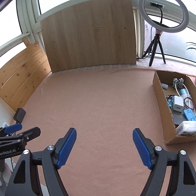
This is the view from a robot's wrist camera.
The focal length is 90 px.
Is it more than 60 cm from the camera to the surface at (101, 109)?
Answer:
no
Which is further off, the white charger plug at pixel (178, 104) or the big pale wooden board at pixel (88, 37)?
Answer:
the big pale wooden board
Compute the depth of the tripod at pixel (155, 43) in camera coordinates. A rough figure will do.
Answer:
36 cm
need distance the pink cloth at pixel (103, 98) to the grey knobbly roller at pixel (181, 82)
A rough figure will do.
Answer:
31 cm
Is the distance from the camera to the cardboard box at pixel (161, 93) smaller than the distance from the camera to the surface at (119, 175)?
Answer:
no
